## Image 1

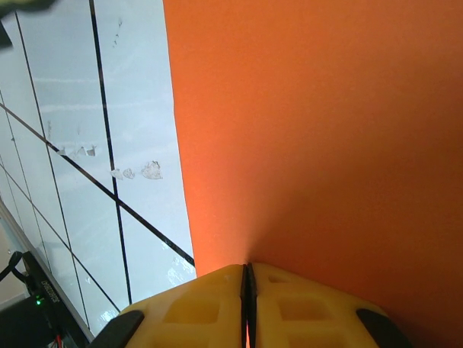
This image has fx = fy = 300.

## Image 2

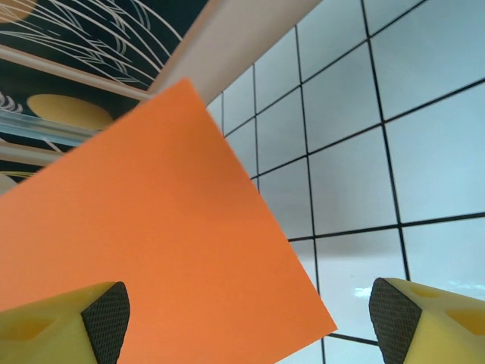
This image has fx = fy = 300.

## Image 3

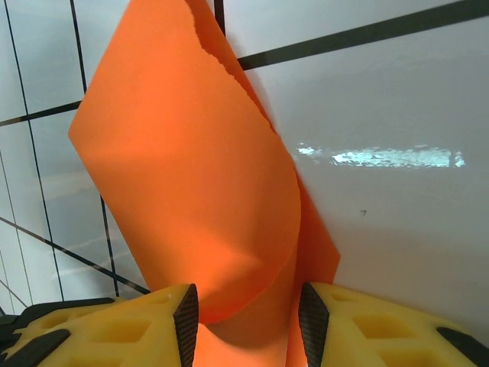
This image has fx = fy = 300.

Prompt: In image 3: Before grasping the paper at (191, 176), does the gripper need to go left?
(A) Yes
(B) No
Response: (A) Yes

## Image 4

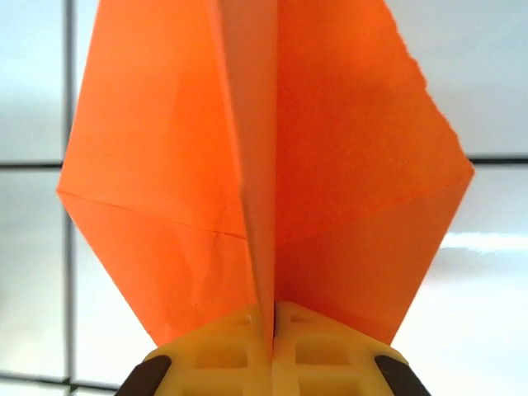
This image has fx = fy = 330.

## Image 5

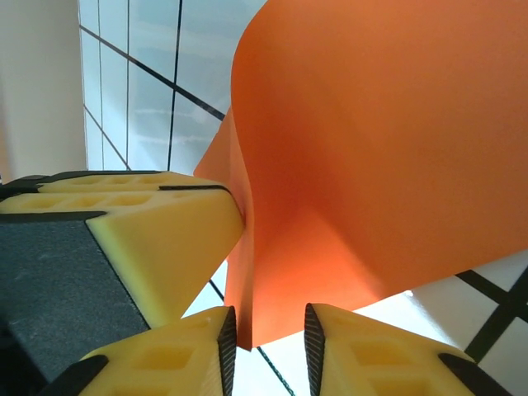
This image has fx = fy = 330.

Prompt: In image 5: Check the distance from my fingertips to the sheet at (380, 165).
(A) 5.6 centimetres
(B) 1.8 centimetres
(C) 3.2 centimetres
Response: (A) 5.6 centimetres

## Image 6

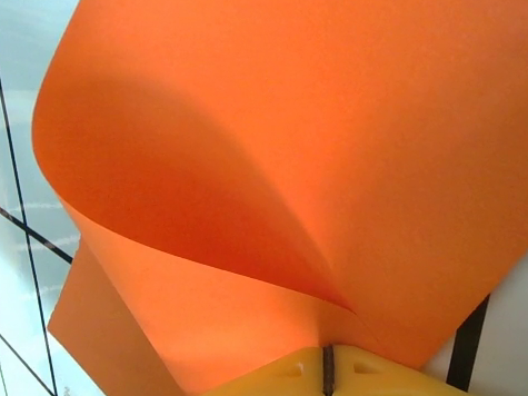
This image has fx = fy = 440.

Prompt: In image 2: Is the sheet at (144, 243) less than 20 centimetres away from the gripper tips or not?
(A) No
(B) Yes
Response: (B) Yes

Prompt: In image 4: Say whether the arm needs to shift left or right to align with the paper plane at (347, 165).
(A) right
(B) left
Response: (A) right

